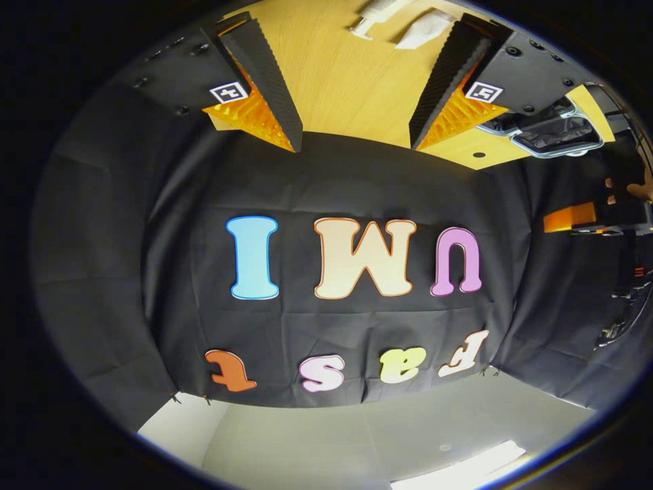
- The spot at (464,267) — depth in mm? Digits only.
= 808
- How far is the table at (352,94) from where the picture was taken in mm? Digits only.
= 427
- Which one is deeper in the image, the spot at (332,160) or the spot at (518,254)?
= spot at (518,254)
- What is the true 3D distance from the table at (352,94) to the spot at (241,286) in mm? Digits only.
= 737
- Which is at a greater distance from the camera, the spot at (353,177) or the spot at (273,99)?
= spot at (353,177)
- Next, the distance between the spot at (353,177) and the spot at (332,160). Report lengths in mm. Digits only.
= 102
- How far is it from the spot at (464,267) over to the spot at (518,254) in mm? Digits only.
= 430
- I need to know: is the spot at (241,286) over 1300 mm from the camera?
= no
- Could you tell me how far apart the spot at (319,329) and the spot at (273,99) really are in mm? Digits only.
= 819
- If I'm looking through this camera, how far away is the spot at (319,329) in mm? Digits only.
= 770
